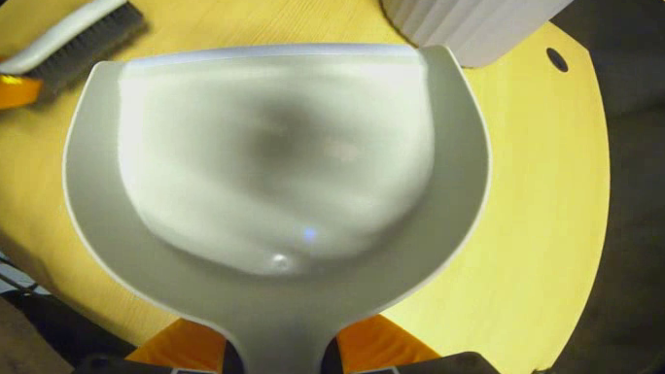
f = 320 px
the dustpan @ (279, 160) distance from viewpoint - 15.1 centimeters
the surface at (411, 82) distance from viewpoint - 16.1 centimeters
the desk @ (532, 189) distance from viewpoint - 29.8 centimeters
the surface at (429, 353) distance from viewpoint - 9.1 centimeters
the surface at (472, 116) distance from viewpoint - 13.8 centimeters
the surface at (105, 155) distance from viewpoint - 13.0 centimeters
